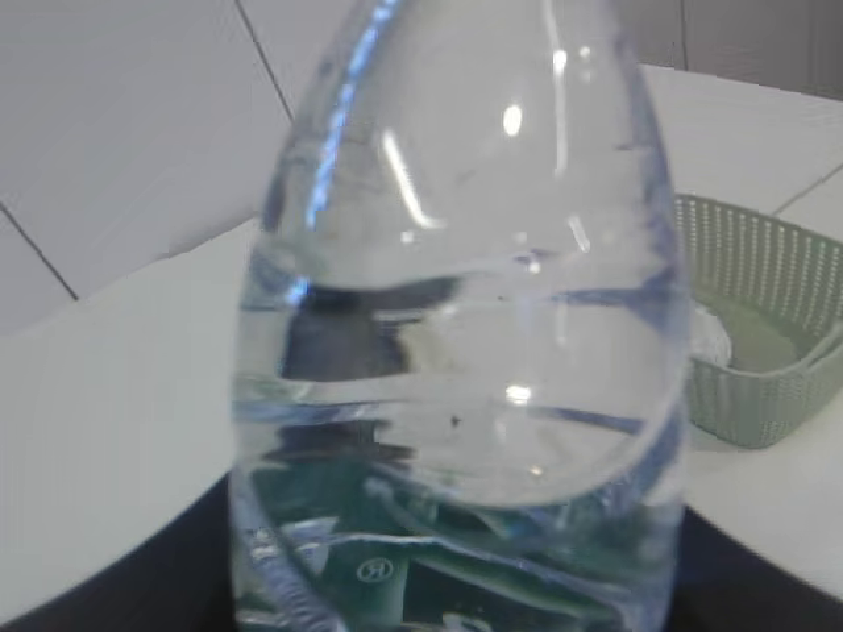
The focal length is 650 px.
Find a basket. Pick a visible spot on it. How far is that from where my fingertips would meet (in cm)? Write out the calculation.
Where the fingertips would meet: pixel (434, 464), depth ~ 12.0 cm
Basket: pixel (765, 273), depth ~ 53.0 cm
Forward = object depth - fingertip depth = 53.0 - 12.0 = 41.0 cm
Right of the fingertips ~ 27.6 cm
Down from the fingertips ~ -4.9 cm
Straight-line distance = sqrt(forward**2 + right**2 + down**2) = sqrt(41.0**2 + 27.6**2 + (-4.9)**2) = 49.7 cm
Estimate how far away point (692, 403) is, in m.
0.478
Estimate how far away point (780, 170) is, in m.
0.708
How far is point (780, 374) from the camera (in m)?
0.403
